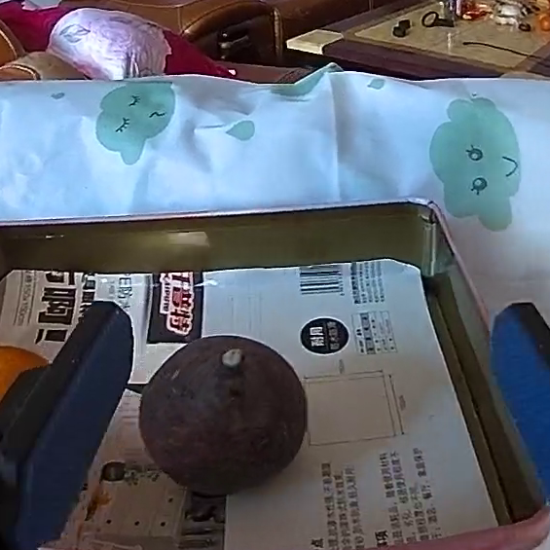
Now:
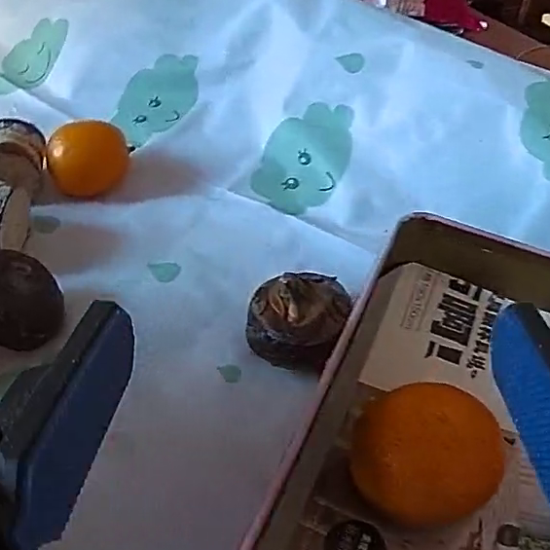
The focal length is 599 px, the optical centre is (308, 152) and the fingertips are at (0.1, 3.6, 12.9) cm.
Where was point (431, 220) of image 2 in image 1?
out of view
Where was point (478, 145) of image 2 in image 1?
[69, 160]
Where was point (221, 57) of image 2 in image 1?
out of view
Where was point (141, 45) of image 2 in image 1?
out of view
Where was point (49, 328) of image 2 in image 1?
out of view
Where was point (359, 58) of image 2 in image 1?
out of view
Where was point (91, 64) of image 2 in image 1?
out of view
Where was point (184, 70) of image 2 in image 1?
out of view
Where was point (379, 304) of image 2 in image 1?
out of view
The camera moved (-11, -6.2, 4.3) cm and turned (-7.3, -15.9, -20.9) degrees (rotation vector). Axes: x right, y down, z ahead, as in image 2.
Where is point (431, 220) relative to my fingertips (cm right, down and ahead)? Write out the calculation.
Same point in image 1: out of view, so can't triangulate
Depth: about 21.7 cm
Right of the camera = (x - centre x) * depth / focal length = (431 - 308) * 21.7 / 599 = 4.5 cm
Down from the camera = (y - centre y) * depth / focal length = (220 - 152) * 21.7 / 599 = 2.5 cm
Offset = (right, down, depth) - fingertips = (4.5, 2.5, 21.7) - (0.1, 3.6, 12.9) = (4.4, -1.1, 8.8) cm
Would the fingertips close on that exact spot? no
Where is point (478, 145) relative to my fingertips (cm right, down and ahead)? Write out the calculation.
Same point in image 1: (69, 160)
Lens distortion: too large to triangulate
Depth: about 27.6 cm
Right of the camera: about 8.0 cm
Down from the camera: about -0.4 cm
Offset = (right, down, depth) - fingertips = (8.0, -0.4, 27.6) - (0.1, 3.6, 12.9) = (7.9, -4.0, 14.7) cm
Would the fingertips close on that exact spot? no
